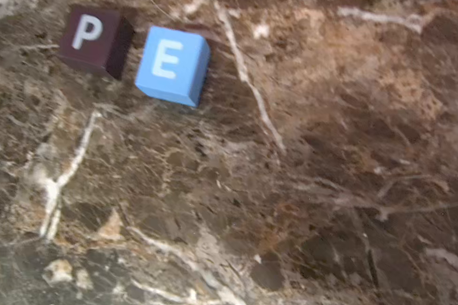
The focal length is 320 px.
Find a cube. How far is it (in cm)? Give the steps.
Pixel: (97, 37)
Opposite edges: (86, 70), (105, 10)
Span in the image = √((105 - 86)² + (70 - 10)²) = 63 px
Physical span ≈ 3.1 cm
Depth = focal length · physical span / span in the image = 320 · 3.1 / 63 = 15.7 cm
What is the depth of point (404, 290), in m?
0.147
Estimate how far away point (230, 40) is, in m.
0.171
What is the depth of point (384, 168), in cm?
15.4
